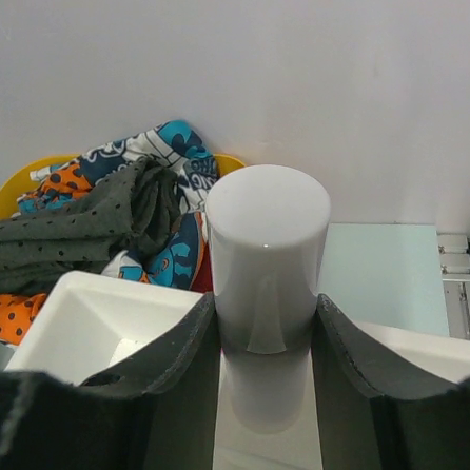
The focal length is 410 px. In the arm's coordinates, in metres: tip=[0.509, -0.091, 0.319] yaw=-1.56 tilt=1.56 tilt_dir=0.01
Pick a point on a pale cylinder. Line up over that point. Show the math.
Pale cylinder: at (266, 221)
Spot straight below the gripper: (266, 301)
Gap right in the picture ≈ 0.007 m
Gap up in the picture ≈ -0.014 m (measured parallel to the ground, though from here the point appears above the landing spot)
Picture right, in the arm's axes = (cos(yaw), sin(yaw)) = (cos(-1.56), sin(-1.56)) = (0.011, -1.000)
Picture up, in the arm's axes = (-sin(yaw), cos(yaw)) = (1.000, 0.011)
Move = gap right × picture right + gap up × picture up = 0.007 × (0.011, -1.000) + (-0.014) × (1.000, 0.011) = (-0.014, -0.007) m
Target = tip + move = (0.509, -0.091) + (-0.014, -0.007) = (0.495, -0.098) m
Distance to move = √((-0.014)² + (-0.007)²) = 0.016 m
Lined up already (within 0.02 m)? 0.016 < 0.02, so yes
